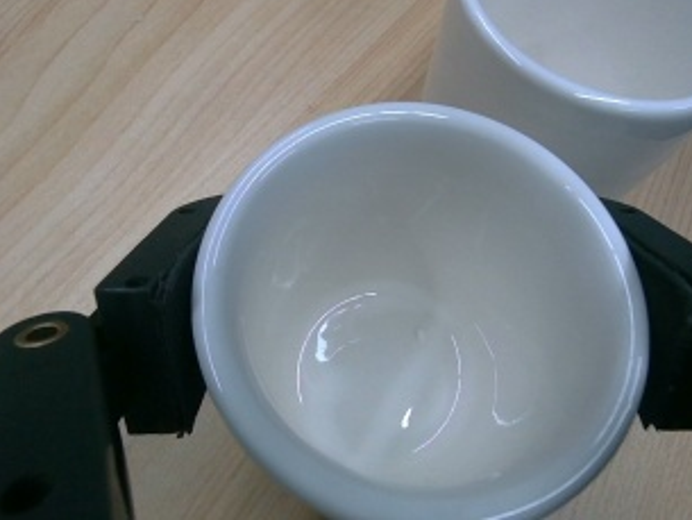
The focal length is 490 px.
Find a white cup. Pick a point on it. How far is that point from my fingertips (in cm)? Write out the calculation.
Where the fingertips would meet: at (391, 226), depth ~ 10.8 cm
White cup: at (420, 319), depth ~ 10.4 cm
Forward = object depth - fingertip depth = 10.4 - 10.8 = -0.4 cm
Right of the fingertips ~ 0.6 cm
Down from the fingertips ~ 2.0 cm
Total distance = sqrt(forward**2 + right**2 + down**2) = sqrt((-0.4)**2 + 0.6**2 + 2.0**2) = 2.1 cm
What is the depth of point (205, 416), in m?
0.123
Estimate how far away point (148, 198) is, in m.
0.148
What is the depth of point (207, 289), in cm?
7.8
